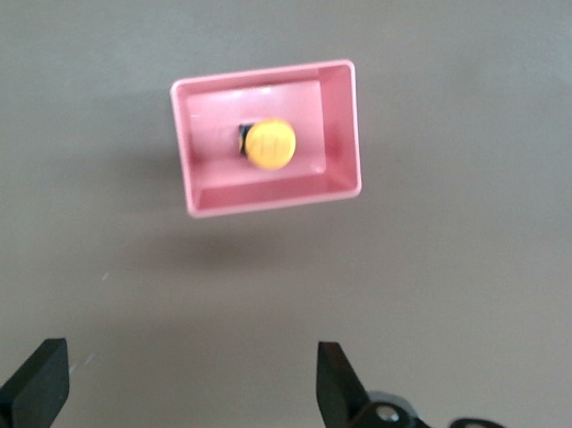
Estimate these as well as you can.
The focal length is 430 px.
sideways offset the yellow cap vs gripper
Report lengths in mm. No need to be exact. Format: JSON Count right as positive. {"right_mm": 47}
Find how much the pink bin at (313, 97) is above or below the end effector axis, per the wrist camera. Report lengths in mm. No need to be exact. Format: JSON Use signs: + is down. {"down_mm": -127}
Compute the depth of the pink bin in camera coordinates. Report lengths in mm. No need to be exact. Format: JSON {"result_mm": 405}
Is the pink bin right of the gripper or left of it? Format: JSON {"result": "right"}
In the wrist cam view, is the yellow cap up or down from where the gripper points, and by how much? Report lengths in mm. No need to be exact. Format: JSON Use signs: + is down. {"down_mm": -82}
